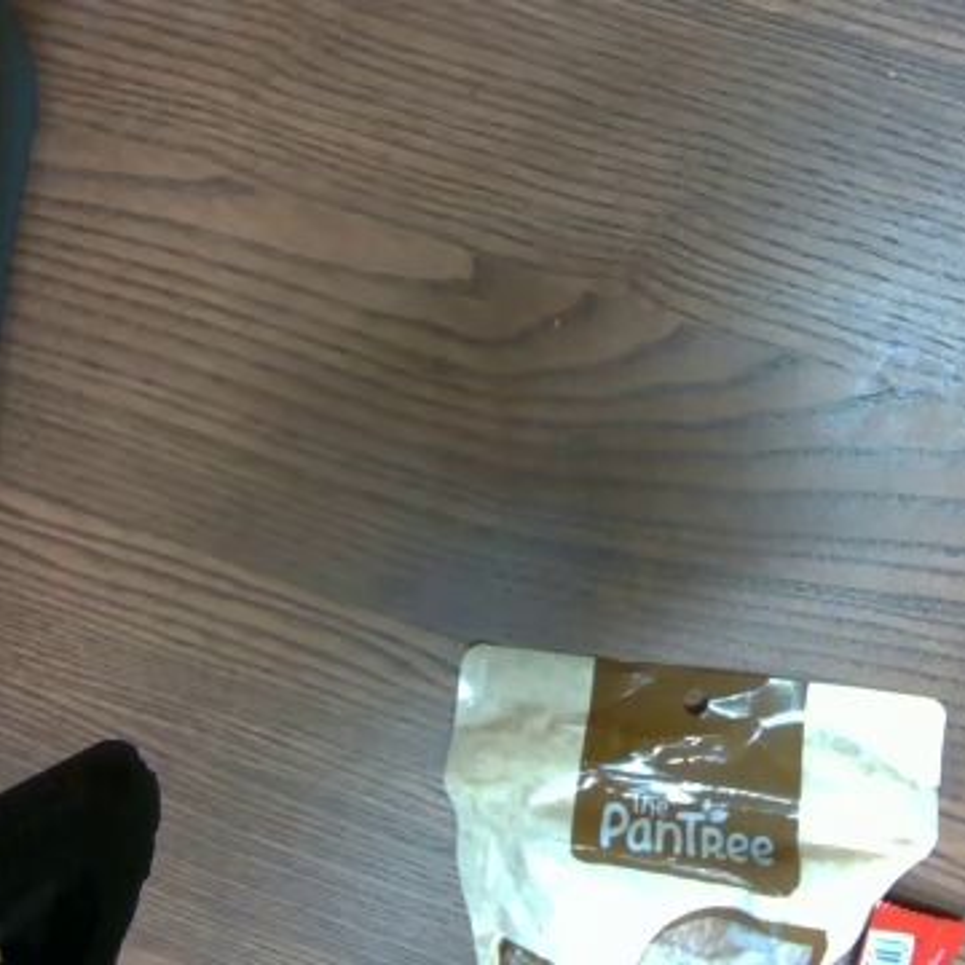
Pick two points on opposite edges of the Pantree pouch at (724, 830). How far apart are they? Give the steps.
Actual size ≈ 15.4 cm
Endpoints: (451, 801), (928, 852)
Apparent size = √((928 − 451)² + (852 − 801)²) = 480 px
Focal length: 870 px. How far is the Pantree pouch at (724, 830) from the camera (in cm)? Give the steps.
Distance from the camera = focal length × actual size ÷ apparent size = 870 × 15.4 ÷ 480 = 27.9 cm
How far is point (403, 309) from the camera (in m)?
0.273
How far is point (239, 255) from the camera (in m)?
0.275
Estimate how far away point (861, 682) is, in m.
0.280
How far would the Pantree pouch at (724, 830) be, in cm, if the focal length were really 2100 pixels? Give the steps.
Distance from the camera = focal length × actual size ÷ apparent size = 2100 × 15.4 ÷ 480 = 67.4 cm
